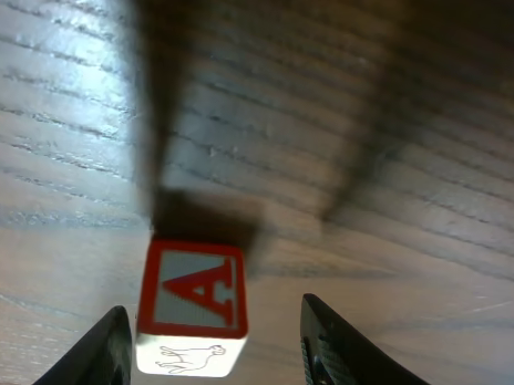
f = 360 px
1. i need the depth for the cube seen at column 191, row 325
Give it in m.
0.090 m
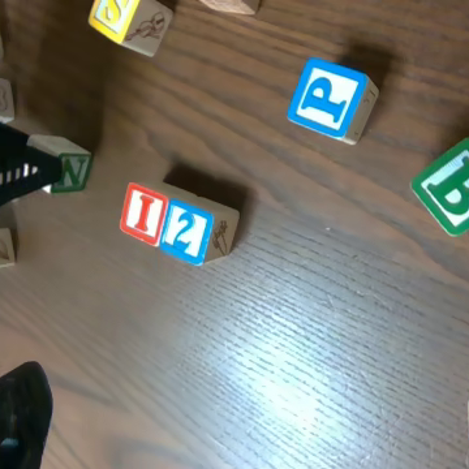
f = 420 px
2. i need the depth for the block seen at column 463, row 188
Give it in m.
0.169 m
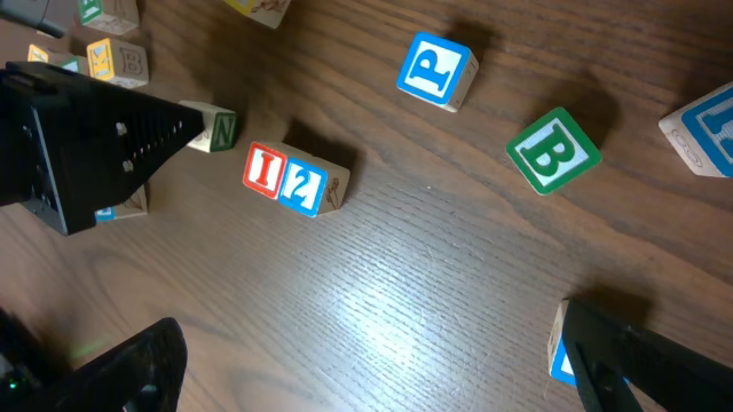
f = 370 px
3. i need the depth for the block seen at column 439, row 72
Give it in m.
0.183 m
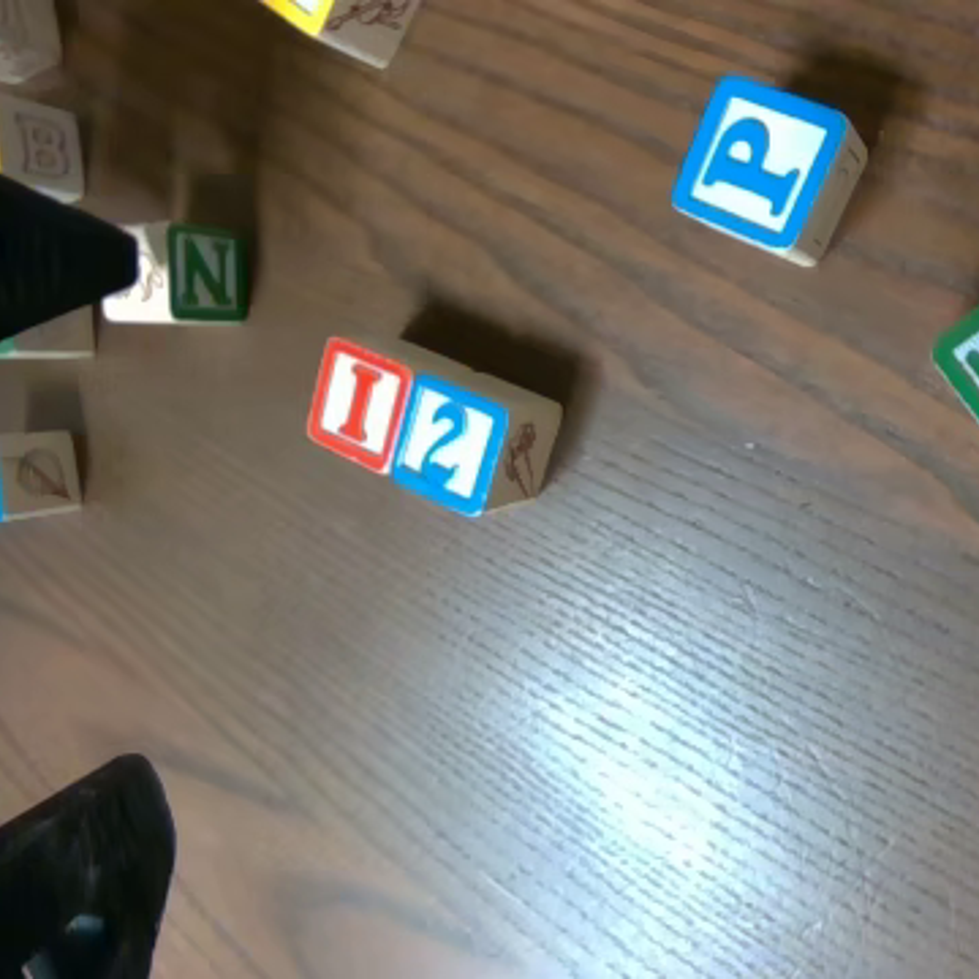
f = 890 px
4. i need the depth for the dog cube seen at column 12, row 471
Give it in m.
0.311 m
